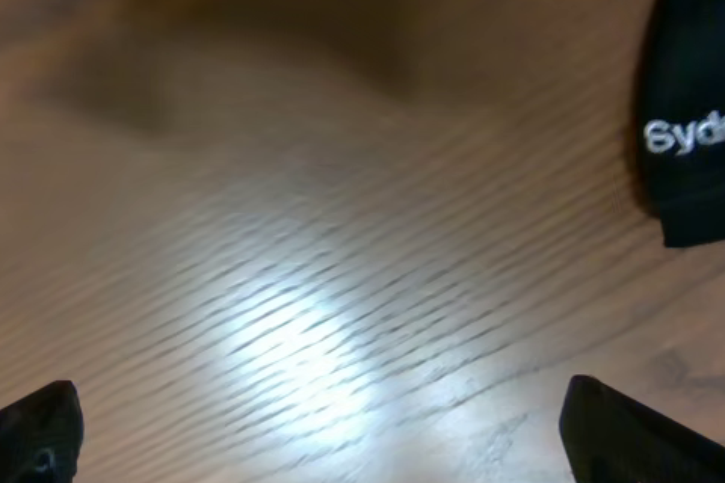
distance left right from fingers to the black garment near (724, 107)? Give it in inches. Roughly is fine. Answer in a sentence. The side-to-side move that centers the gripper on the black garment near (724, 107) is 5 in to the right.
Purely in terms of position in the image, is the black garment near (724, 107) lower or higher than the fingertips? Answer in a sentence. In the image, the black garment near (724, 107) appears higher than the fingertips.
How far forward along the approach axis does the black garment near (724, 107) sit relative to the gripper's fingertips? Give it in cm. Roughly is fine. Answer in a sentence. In the pointing direction, the distance still to close between the jaws and the black garment near (724, 107) is 7 cm.
